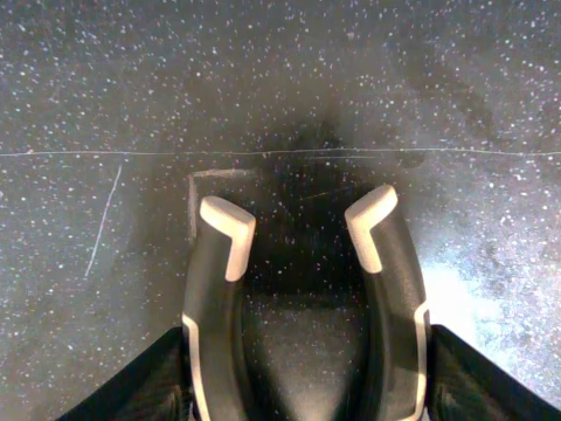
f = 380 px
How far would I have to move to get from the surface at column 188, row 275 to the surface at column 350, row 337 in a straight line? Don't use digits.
Four centimetres.
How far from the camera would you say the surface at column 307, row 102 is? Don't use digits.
Nine centimetres.
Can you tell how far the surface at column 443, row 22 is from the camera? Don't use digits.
Nine centimetres.
